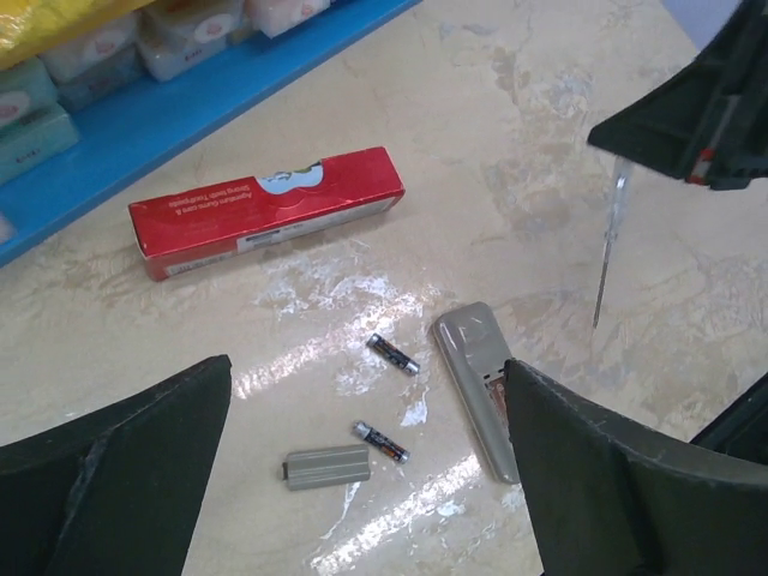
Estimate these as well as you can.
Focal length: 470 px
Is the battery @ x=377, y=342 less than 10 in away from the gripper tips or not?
Yes

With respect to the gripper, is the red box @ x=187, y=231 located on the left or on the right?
Left

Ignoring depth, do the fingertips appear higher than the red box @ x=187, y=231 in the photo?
No

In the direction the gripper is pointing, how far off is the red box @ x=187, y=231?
Around 5.7 in

